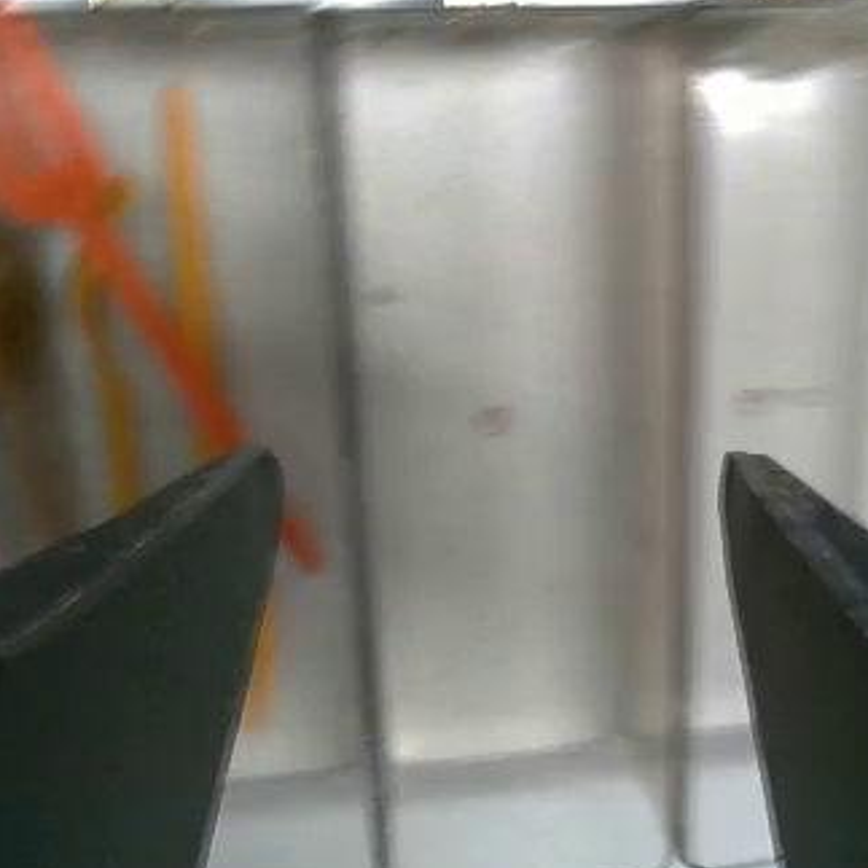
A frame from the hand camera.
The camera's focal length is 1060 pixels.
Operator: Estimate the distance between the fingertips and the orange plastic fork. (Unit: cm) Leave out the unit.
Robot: 13
